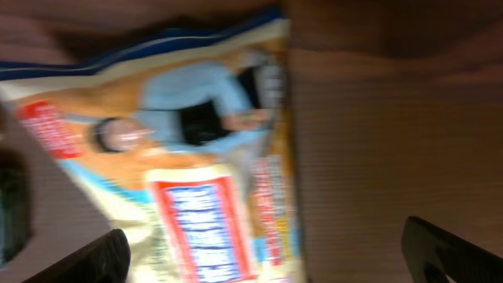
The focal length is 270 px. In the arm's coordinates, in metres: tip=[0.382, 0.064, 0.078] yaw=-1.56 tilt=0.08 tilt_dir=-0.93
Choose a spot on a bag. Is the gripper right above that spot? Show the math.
Bag: pixel (186, 158)
Spot straight below the gripper: (251, 179)
Gap right in the image ≈ -0.032 m
Gap up in the image ≈ 0.014 m
Image right, in the arm's axes = (cos(yaw), sin(yaw)) = (cos(-1.56), sin(-1.56)) = (0.011, -1.000)
Image up, in the arm's axes = (-sin(yaw), cos(yaw)) = (1.000, 0.011)
Move = gap right · image right + gap up · image up = -0.032 · (0.011, -1.000) + 0.014 · (1.000, 0.011) = (0.014, 0.032) m
New position = tip + move = (0.382, 0.064) + (0.014, 0.032) = (0.396, 0.096) m
Distance to move = √(0.014² + 0.032²) = 0.035 m
Lined up (within 0.02 m)? 0.035 ≥ 0.02, so no
